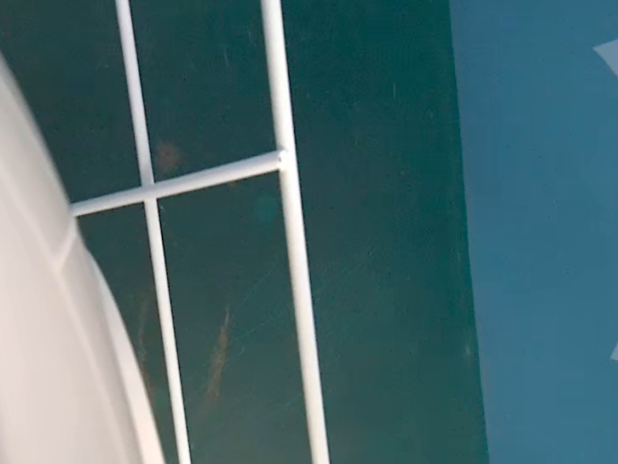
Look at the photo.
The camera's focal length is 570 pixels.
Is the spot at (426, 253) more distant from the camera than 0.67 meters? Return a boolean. False
